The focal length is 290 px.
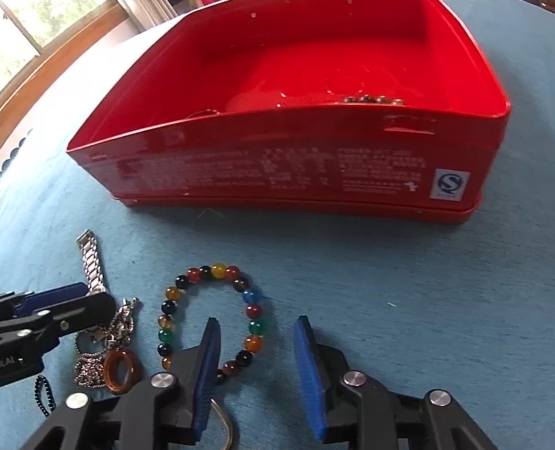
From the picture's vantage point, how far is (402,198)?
12.2 cm

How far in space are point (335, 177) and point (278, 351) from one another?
8.1 cm

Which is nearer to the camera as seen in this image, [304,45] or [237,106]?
[237,106]

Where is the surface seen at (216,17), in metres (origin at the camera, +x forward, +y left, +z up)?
(0.254, 0.061, 0.231)

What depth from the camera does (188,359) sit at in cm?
8.5

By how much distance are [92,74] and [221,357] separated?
748 millimetres

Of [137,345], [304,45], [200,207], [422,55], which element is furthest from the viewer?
[304,45]

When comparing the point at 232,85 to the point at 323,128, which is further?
the point at 232,85

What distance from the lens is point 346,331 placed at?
117 mm

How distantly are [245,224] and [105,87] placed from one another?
45.6 centimetres

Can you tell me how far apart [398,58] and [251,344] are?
251mm

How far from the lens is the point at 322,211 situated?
0.149 metres

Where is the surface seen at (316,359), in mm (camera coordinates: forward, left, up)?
(86, -13, -43)

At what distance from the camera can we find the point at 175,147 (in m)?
0.129

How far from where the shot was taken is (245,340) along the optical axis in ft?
0.405

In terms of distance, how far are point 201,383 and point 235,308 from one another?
0.063 metres

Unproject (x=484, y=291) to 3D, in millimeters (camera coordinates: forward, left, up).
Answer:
(106, -96, -28)

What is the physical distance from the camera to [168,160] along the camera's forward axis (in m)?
0.139

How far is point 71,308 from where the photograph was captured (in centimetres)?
12.4

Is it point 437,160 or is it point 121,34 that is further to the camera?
point 121,34

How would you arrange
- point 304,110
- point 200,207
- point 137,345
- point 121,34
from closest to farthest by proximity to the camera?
point 304,110
point 137,345
point 200,207
point 121,34

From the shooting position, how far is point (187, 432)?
57 millimetres

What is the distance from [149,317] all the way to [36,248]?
7.94 inches
